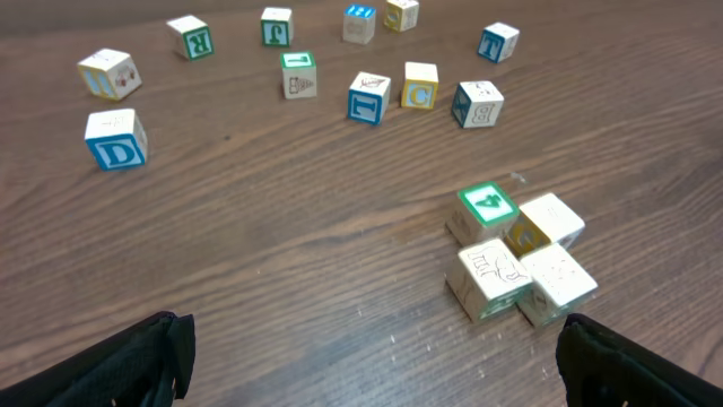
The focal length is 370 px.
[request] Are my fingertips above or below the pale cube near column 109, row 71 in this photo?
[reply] below
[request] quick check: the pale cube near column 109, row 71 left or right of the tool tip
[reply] left
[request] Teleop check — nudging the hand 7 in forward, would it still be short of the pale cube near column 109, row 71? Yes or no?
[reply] yes
